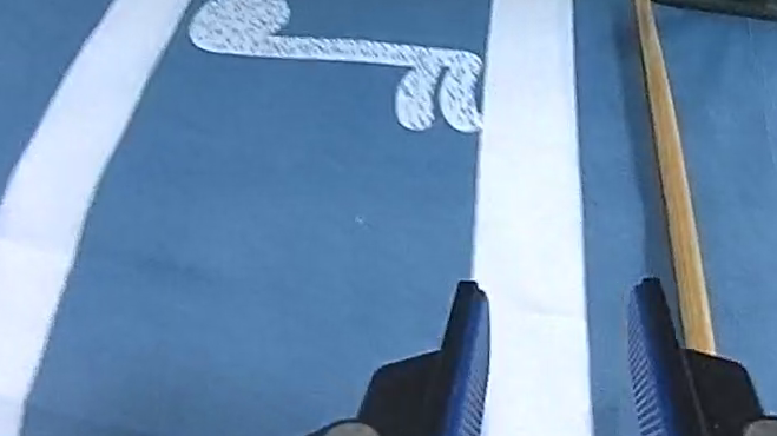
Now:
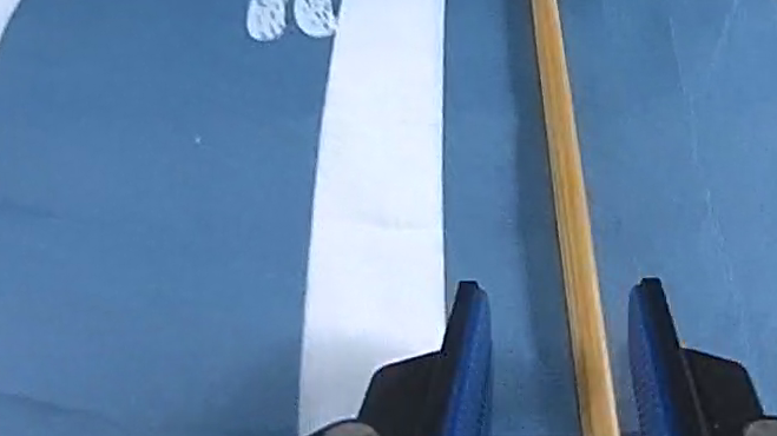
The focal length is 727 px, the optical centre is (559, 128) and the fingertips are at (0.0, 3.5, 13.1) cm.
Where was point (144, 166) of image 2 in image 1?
[307, 240]
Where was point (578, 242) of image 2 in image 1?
[700, 333]
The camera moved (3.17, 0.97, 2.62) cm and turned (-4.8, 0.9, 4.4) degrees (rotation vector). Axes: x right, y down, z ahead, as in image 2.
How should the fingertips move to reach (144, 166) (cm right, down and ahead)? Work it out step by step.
Match in image 1: (307, 240)
Lens distortion: too large to triangulate
Depth ≈ 14.8 cm
Right of the camera ≈ -9.6 cm
Down from the camera ≈ 0.9 cm
From the fingertips = (right, down, depth) - fingertips = (-9.6, 0.9, 14.8) - (0.0, 3.5, 13.1) = (-9.6, -2.6, 1.7) cm
Between the fingers? no
